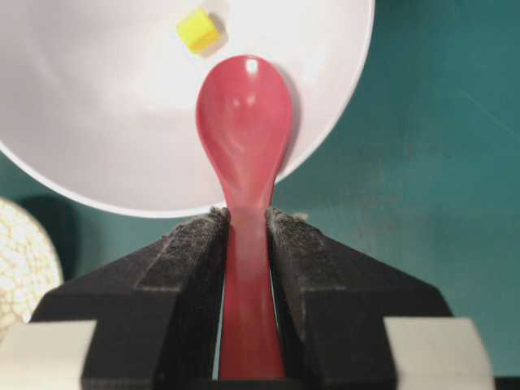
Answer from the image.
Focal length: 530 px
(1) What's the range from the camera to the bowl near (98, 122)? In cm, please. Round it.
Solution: 23cm
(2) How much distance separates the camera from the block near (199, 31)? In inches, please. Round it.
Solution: 9in
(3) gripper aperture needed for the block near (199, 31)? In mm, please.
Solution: 15mm
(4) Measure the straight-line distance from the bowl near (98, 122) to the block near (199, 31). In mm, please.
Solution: 60mm
